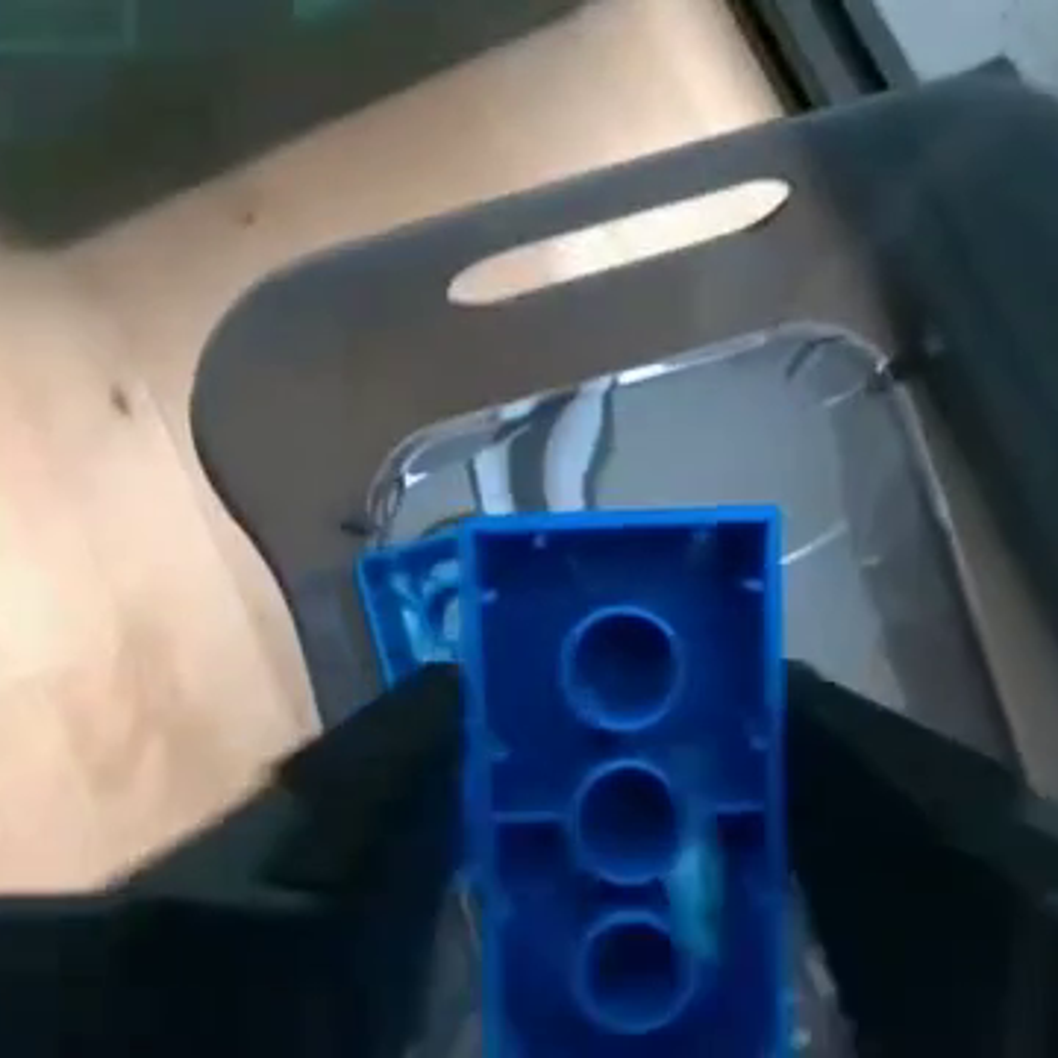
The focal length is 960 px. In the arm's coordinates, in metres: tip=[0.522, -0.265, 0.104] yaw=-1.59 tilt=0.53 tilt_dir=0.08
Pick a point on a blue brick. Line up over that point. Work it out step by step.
Blue brick: at (618, 771)
Spot straight below the gripper: (631, 695)
Offset right in the image ≈ -0.002 m
Offset up in the image ≈ -0.008 m
Image right, in the arm's axes = (cos(yaw), sin(yaw)) = (cos(-1.59), sin(-1.59)) = (-0.019, -1.000)
Image up, in the arm's axes = (-sin(yaw), cos(yaw)) = (1.000, -0.019)
Move = offset right × image right + offset up × image up = -0.002 × (-0.019, -1.000) + (-0.008) × (1.000, -0.019) = (-0.008, 0.002) m
Goal = tip + move = (0.522, -0.265) + (-0.008, 0.002) = (0.514, -0.263) m
Distance to move = √((-0.008)² + 0.002²) = 0.008 m
Lined up already (within 0.02 m)? 0.008 < 0.02, so yes
